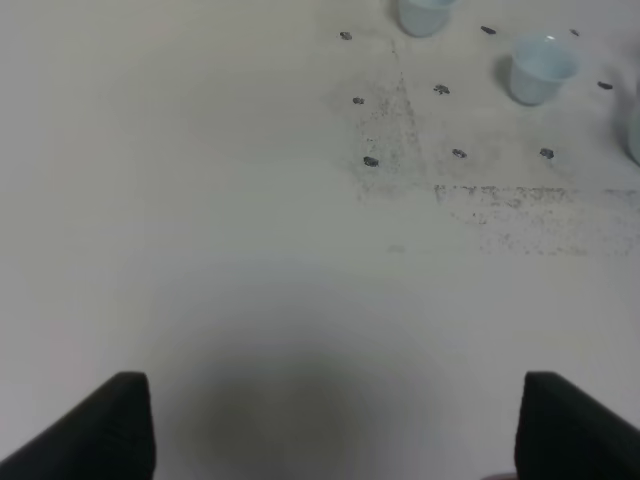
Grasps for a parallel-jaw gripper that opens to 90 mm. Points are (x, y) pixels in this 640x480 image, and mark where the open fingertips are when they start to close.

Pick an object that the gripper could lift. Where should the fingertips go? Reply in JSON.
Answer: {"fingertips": [[490, 62], [577, 102]]}

